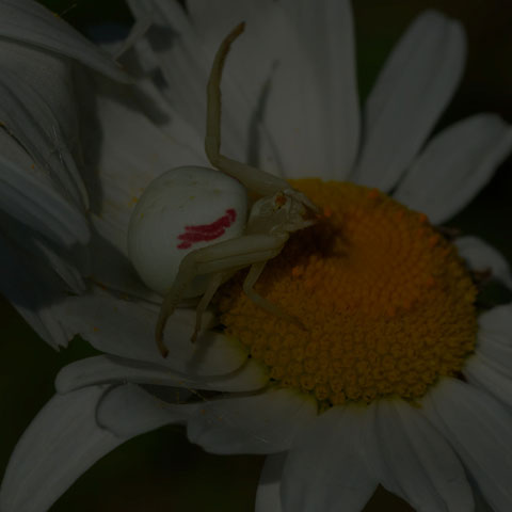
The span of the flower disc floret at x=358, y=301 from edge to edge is 0.6 inches.
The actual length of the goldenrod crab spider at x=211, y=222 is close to 0.8 inches.
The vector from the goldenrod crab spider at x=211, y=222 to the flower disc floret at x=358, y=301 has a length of 0.4 inches.
